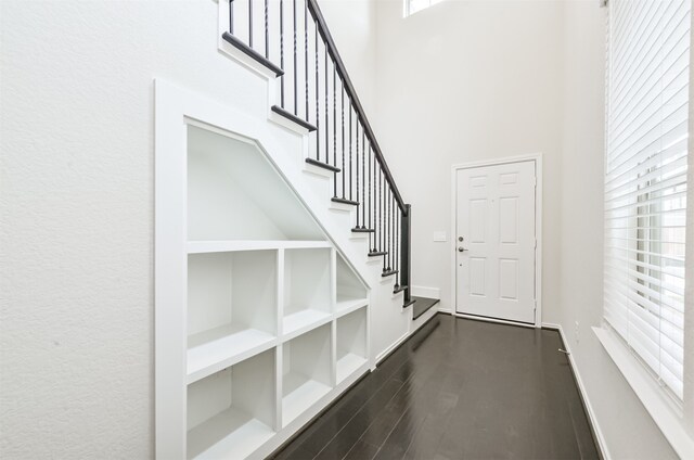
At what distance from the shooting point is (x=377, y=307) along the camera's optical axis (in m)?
2.34

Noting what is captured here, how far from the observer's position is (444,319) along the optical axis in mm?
3520

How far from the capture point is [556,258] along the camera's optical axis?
10.3 ft

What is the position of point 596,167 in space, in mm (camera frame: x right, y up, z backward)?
(1459, 364, -1664)

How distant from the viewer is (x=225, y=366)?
1208mm

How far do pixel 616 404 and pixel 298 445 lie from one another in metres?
1.47

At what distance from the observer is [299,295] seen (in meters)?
1.99

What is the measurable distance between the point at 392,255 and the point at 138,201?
7.46 feet

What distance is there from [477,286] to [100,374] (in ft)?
11.8

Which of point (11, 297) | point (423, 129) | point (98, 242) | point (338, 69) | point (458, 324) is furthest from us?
point (423, 129)

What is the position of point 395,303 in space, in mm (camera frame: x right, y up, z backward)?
(446, -677, -2637)

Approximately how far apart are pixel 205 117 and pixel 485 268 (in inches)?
135

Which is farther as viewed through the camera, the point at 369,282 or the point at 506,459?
the point at 369,282

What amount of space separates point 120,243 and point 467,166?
3.62m

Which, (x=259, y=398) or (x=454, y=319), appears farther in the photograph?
(x=454, y=319)

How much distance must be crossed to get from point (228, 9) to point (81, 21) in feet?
1.93

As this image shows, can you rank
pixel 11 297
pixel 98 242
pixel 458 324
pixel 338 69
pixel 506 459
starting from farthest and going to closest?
pixel 458 324 > pixel 338 69 > pixel 506 459 > pixel 98 242 > pixel 11 297

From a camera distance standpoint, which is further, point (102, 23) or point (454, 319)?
point (454, 319)

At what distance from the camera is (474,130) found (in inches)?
141

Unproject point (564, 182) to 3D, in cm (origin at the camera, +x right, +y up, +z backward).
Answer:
(224, 49, -294)

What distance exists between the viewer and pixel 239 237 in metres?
1.68

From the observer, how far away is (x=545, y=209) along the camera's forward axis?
3197 millimetres

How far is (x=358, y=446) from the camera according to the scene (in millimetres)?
1444
